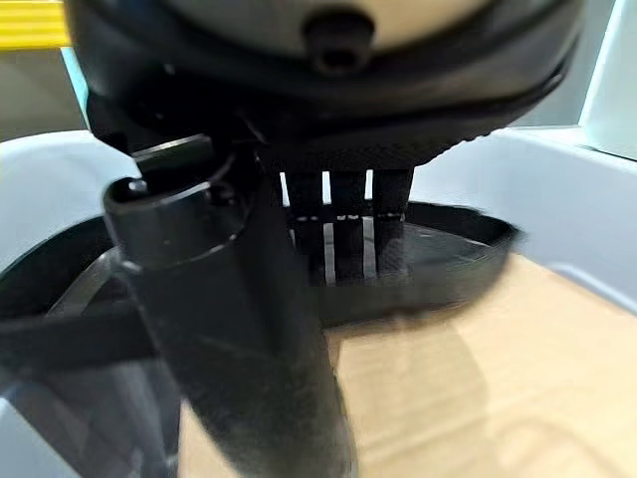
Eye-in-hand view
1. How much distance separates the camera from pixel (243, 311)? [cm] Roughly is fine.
6 cm.
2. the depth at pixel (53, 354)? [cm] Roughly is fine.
12 cm.
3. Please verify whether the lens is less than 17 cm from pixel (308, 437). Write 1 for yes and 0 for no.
1
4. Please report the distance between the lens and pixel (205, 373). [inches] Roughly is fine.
3 in.
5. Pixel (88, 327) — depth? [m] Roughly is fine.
0.11 m.
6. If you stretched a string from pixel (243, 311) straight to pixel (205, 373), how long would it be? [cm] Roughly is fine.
2 cm.
